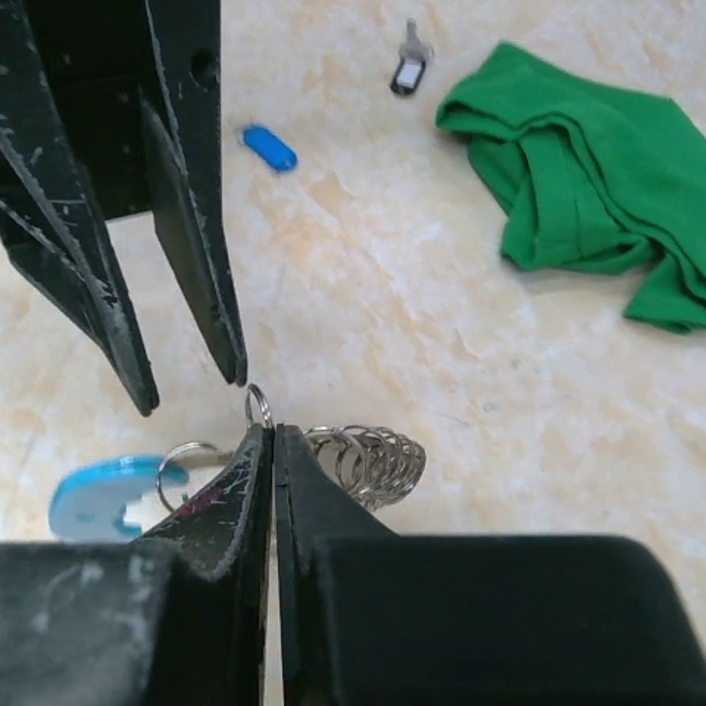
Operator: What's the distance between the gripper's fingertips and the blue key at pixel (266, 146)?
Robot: Roughly 331 mm.
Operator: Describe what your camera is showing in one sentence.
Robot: Black gripper jaws are at a bunch of metal rings with a blue-headed key beside them, on a mottled beige surface with a green cloth, a small blue item and a key with a black tag further away.
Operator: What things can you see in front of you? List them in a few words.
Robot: Metal rings, blue-headed key, green cloth, small blue item, key with black tag, black gripper jaws
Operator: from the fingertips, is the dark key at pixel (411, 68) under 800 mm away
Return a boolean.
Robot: True
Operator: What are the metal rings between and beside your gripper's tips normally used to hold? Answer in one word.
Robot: Keys
